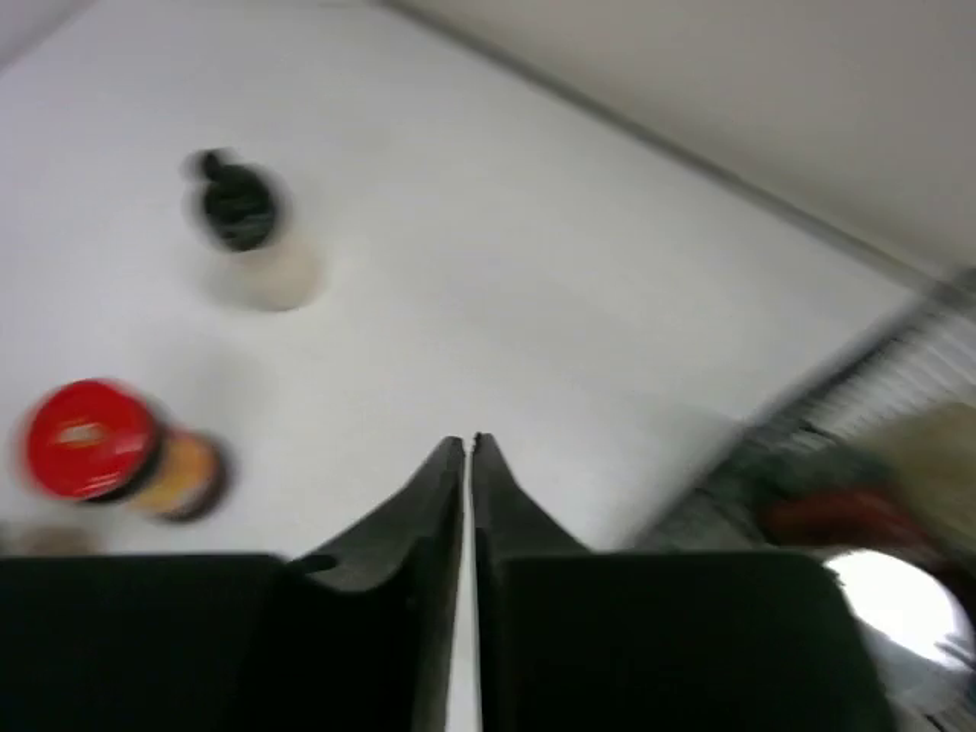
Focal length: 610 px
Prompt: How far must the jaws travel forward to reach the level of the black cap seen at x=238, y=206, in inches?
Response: 9.8 inches.

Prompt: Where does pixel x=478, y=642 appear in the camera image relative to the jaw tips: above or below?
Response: In the camera image, pixel x=478, y=642 is below the jaw tips.

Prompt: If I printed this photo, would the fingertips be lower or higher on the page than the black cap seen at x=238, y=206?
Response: In the photo, the fingertips appear lower than the black cap seen at x=238, y=206.

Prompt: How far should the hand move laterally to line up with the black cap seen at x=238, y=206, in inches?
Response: It's 6.2 inches left.

